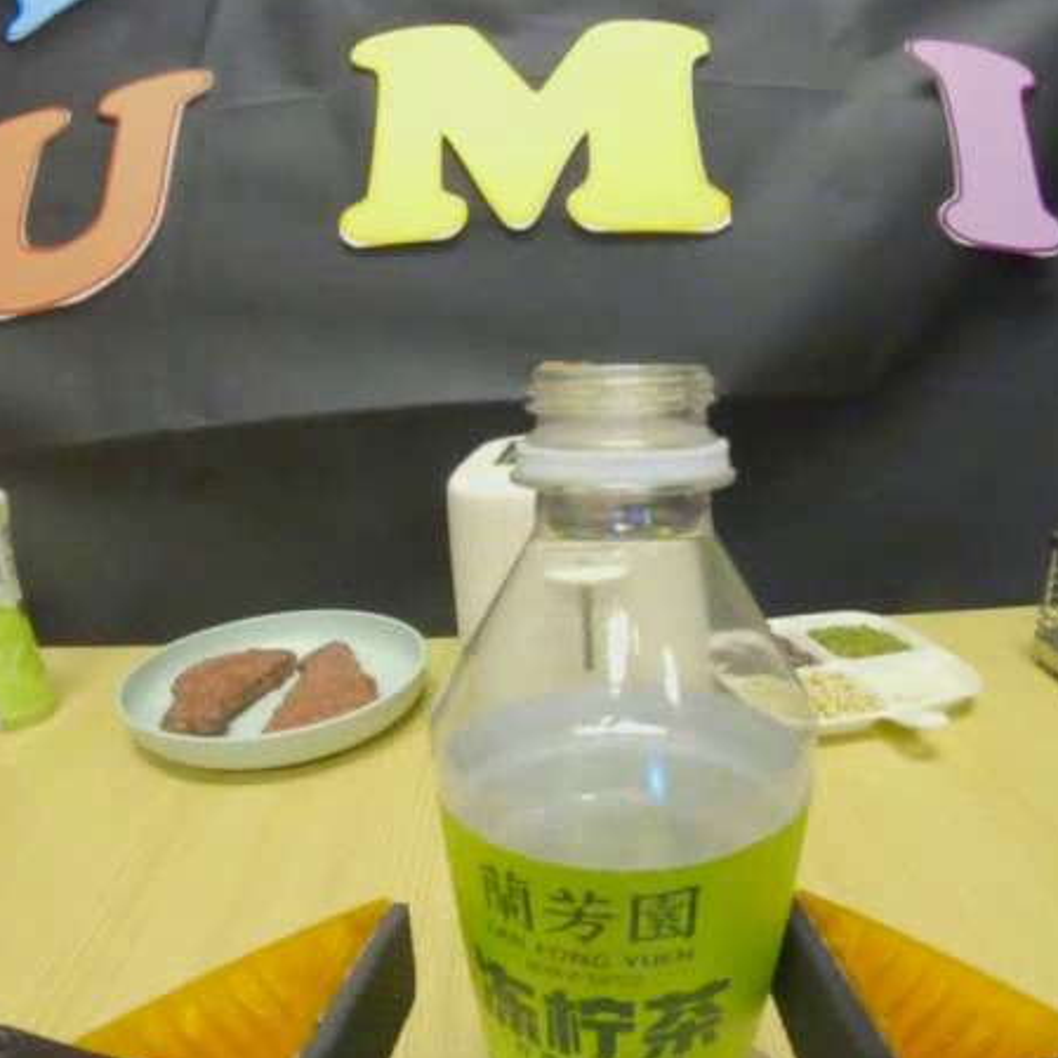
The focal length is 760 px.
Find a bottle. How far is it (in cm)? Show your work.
Position in the image: (618, 708)
Endpoints: (437, 769), (809, 769)
Apparent size = 809 - 437 = 372 px
Actual size ≈ 5.8 cm
Distance = focal length · actual size / apparent size = 760 · 5.8 / 372 = 11.8 cm
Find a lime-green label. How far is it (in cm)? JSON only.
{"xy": [618, 955], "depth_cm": 10.8}
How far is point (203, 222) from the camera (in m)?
0.498
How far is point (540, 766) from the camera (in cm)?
10.7
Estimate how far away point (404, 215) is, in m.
0.522
